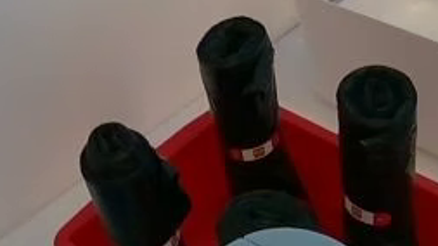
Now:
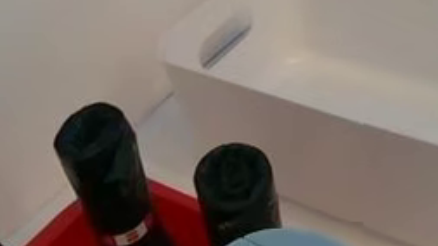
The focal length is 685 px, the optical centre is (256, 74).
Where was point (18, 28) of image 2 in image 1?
out of view
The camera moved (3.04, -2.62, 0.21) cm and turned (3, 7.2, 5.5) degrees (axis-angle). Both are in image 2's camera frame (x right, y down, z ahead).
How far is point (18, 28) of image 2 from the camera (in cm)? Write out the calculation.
In image 1: out of view, so can't triangulate
Estimated depth ≈ 51.3 cm
